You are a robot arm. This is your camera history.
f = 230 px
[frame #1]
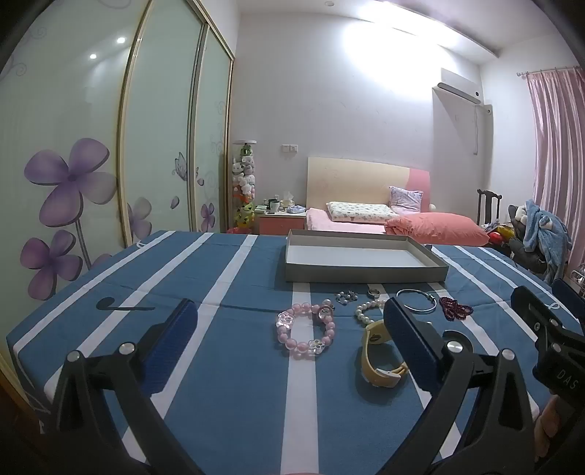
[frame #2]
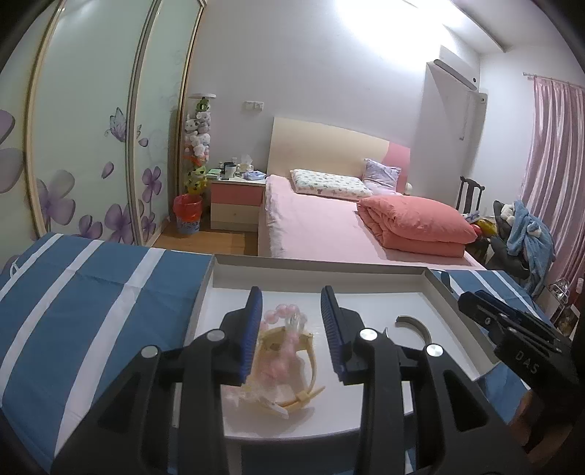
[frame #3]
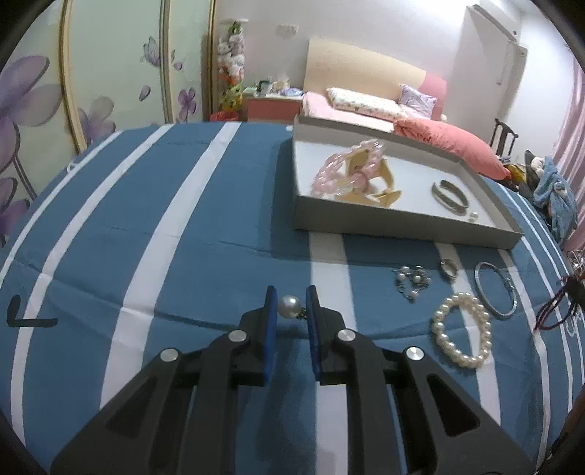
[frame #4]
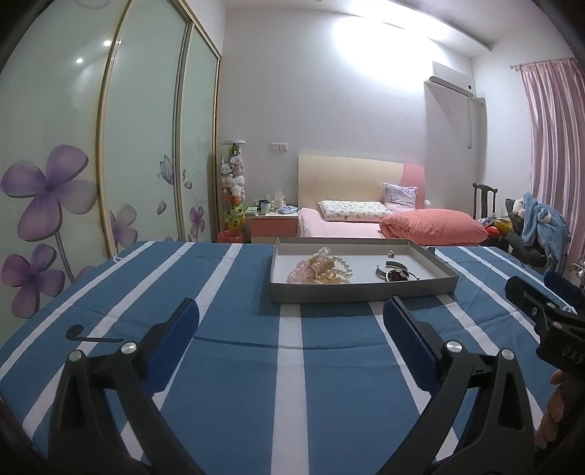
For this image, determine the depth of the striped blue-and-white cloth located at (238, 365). about 0.7 feet
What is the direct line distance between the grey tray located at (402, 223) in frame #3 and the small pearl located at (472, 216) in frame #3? about 0.5 feet
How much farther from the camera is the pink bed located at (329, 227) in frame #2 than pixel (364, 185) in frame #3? 3.5 feet
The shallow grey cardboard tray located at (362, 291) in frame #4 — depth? about 1.0 feet
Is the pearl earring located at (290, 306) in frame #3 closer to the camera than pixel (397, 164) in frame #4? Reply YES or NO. YES
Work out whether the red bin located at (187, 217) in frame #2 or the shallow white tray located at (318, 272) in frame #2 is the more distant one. the red bin
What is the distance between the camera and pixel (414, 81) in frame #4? about 6.4 feet
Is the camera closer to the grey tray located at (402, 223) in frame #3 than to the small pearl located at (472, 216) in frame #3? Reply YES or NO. YES
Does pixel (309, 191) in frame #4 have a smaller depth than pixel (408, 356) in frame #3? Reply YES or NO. NO
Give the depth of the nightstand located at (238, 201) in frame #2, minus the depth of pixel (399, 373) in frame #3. 5.8 feet
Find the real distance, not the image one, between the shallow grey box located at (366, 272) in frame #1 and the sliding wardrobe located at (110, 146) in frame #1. about 3.3 feet
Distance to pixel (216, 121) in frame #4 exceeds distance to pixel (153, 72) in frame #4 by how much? about 4.0 feet
